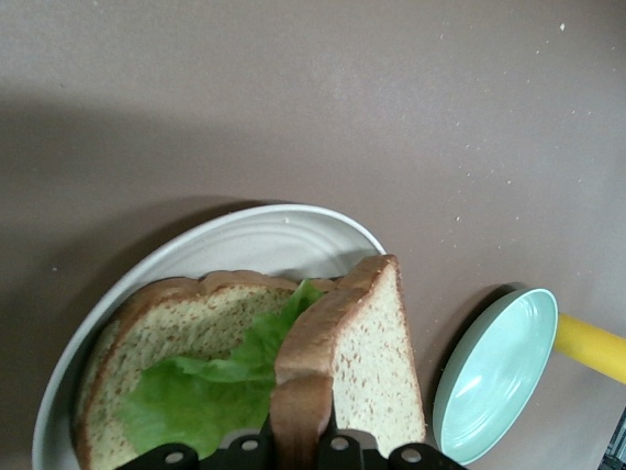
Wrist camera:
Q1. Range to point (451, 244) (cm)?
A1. 34.3 cm

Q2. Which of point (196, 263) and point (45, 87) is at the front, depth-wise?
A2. Point (45, 87)

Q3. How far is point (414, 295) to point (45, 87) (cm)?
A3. 26.9 cm

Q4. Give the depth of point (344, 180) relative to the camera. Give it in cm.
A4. 25.3 cm

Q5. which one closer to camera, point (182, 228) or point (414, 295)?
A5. Point (182, 228)

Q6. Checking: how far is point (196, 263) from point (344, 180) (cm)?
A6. 10.1 cm

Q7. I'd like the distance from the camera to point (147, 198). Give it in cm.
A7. 18.7 cm

